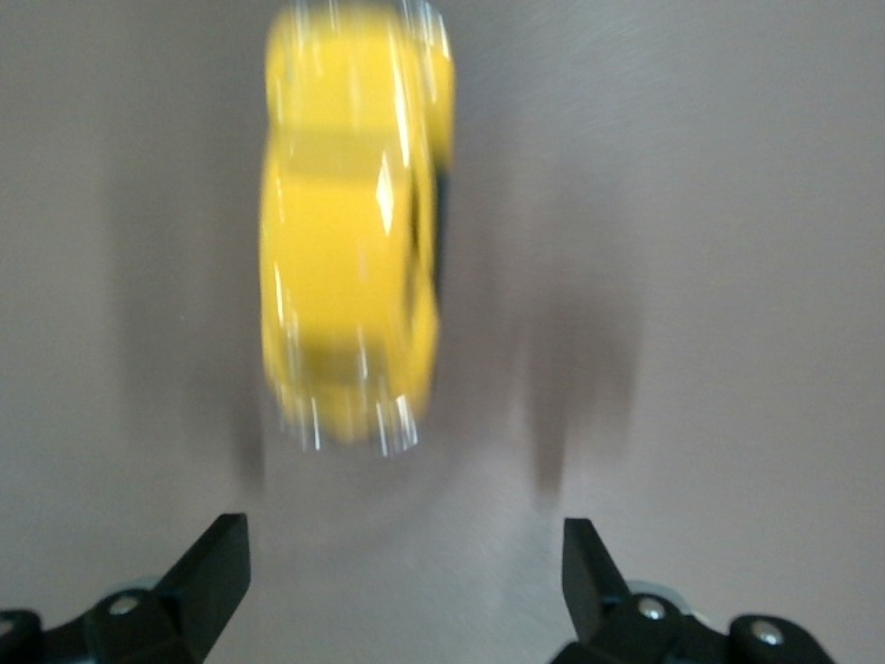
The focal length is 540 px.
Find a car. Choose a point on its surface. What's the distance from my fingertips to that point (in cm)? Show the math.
Where the fingertips would meet: at (410, 529), depth ≈ 16.4 cm
Car: at (357, 228), depth ≈ 11.2 cm
Forward = object depth - fingertip depth = 11.2 - 16.4 = -5.2 cm
Right of the fingertips ≈ -0.8 cm
Down from the fingertips ≈ -8.2 cm
Straight-line distance = √(forward² + right² + down²) = √((-5.2)² + (-0.8)² + (-8.2)²) = 9.7 cm
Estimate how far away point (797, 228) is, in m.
0.151
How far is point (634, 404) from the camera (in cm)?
16.1
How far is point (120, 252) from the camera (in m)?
0.159
